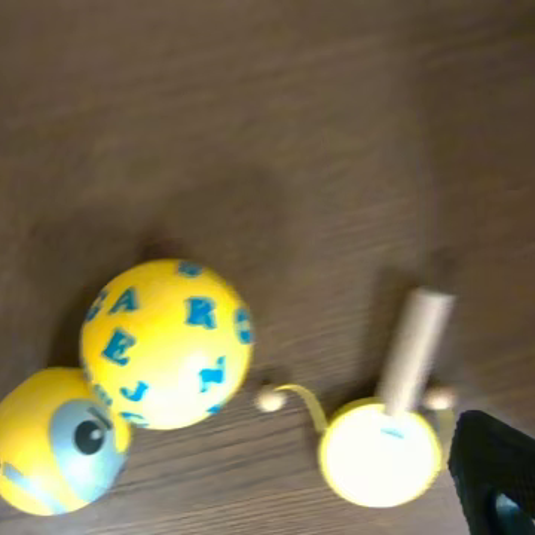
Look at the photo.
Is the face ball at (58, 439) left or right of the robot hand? Left
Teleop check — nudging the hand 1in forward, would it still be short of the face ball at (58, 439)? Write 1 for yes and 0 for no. 1
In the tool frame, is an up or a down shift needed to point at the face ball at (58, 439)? Down
